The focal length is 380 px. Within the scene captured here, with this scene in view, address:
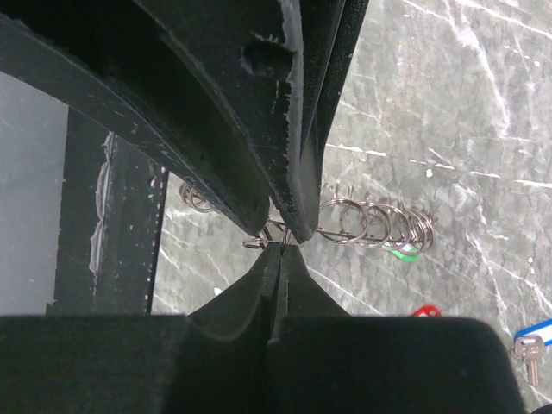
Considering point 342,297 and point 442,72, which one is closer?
point 442,72

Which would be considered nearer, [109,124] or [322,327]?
[322,327]

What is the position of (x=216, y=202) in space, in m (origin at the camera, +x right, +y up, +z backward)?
(-0.017, 0.001, -0.110)

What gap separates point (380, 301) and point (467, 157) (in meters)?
0.159

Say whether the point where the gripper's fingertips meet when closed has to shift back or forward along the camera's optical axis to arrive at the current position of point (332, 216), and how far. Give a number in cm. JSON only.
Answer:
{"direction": "forward", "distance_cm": 21.6}

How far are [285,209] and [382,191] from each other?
0.263m

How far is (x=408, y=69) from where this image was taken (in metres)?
0.333

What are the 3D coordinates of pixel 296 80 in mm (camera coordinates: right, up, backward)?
(3, 21, -63)

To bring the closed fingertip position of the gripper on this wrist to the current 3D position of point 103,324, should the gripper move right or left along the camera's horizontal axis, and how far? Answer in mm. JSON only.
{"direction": "left", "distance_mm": 18}

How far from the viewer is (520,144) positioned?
319mm

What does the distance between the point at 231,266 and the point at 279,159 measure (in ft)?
1.056

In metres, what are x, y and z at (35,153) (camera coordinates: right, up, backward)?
(-0.265, 0.059, -0.425)

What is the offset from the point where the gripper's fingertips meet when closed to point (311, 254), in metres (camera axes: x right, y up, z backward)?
(0.034, -0.029, -0.225)

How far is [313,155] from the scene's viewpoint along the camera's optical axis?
0.111 metres

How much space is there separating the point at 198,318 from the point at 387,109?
1.015ft

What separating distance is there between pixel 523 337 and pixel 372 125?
0.244 metres

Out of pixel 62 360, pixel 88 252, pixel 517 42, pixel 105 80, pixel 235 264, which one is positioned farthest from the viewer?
pixel 88 252

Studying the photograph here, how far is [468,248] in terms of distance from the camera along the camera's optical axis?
1.117 ft

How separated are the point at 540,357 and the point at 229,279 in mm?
310

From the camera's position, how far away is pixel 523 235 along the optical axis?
0.328m

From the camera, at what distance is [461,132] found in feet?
1.080

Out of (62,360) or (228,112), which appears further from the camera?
(228,112)

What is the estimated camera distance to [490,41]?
0.315 meters

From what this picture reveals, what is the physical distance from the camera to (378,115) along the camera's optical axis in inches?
13.53

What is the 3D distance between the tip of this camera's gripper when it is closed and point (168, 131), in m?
0.080

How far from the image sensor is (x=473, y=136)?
0.327 m

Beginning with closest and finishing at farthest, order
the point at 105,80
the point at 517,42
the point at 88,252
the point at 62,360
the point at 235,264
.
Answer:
the point at 62,360 < the point at 105,80 < the point at 517,42 < the point at 235,264 < the point at 88,252
